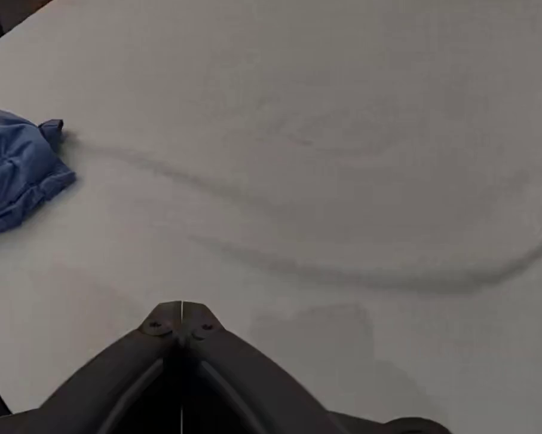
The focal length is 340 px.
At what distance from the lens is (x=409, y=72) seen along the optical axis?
39.4 centimetres

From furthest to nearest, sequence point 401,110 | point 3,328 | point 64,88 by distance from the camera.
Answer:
1. point 64,88
2. point 401,110
3. point 3,328

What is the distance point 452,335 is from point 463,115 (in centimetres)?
24.3

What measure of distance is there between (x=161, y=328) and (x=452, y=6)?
659 mm

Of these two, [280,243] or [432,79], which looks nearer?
[280,243]

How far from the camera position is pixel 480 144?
0.326m

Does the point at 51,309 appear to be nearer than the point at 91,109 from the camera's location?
Yes

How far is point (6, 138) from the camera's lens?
0.308 m

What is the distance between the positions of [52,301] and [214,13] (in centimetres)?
52.7

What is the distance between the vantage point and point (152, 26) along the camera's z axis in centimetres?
52.9

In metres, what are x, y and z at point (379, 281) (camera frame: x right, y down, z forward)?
(0.087, 0.051, 0.262)

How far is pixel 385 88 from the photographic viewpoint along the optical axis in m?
0.380

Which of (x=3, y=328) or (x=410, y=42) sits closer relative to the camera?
(x=3, y=328)

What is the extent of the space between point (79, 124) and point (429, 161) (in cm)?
43.1

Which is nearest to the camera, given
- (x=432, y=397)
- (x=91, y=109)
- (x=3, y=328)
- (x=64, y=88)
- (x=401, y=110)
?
(x=432, y=397)

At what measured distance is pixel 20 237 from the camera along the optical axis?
0.994 feet

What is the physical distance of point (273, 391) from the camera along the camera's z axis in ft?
0.237

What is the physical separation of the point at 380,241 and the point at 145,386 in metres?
0.242

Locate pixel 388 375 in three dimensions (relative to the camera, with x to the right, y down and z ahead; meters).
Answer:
(0.089, 0.113, 0.225)

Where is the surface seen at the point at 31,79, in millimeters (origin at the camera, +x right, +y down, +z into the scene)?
(-444, -255, 492)

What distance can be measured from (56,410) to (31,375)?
253mm

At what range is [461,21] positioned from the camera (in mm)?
453

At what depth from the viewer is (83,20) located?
615mm
